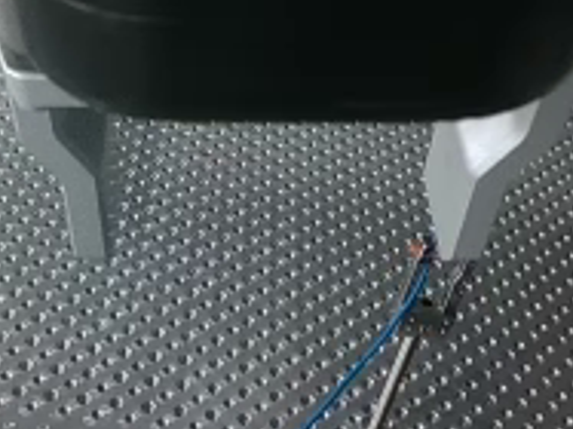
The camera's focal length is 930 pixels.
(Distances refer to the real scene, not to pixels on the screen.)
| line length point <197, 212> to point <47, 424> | 9 inches. |
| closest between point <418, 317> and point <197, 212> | Point <418, 317>. |
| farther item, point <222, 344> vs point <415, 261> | Point <415, 261>. |
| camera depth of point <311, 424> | 22 inches. |
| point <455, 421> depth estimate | 24 inches. |
